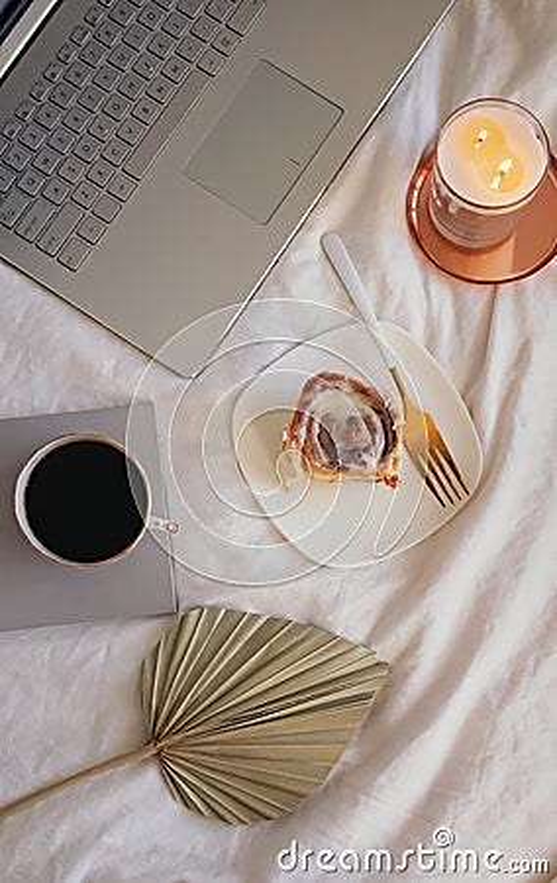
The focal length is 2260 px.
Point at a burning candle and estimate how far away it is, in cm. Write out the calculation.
Pixel: (487, 171)
Opposite edges: (459, 244), (510, 103)
Apparent size = √((510 − 459)² + (244 − 103)²) = 150 px
Real size ≈ 10.7 cm
Distance = focal length × real size ÷ apparent size = 2260 × 10.7 ÷ 150 = 161.2 cm
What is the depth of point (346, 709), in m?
1.582
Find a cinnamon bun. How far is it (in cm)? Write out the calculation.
Pixel: (344, 430)
Opposite edges: (297, 403), (399, 464)
Apparent size = √((399 − 297)² + (464 − 403)²) = 119 px
Real size ≈ 8.4 cm
Distance = focal length × real size ÷ apparent size = 2260 × 8.4 ÷ 119 = 159.5 cm
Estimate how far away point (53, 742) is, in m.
1.584
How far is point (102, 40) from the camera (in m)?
1.646
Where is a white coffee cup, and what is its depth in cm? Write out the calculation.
Pixel: (85, 501)
Opposite edges: (16, 479), (177, 530)
Apparent size = √((177 − 16)² + (530 − 479)²) = 169 px
Real size ≈ 11.8 cm
Distance = focal length × real size ÷ apparent size = 2260 × 11.8 ÷ 169 = 157.8 cm
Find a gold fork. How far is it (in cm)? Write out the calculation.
Pixel: (414, 418)
Opposite edges: (328, 234), (454, 503)
Apparent size = √((454 − 328)² + (503 − 234)²) = 297 px
Real size ≈ 21.1 cm
Distance = focal length × real size ÷ apparent size = 2260 × 21.1 ÷ 297 = 160.6 cm
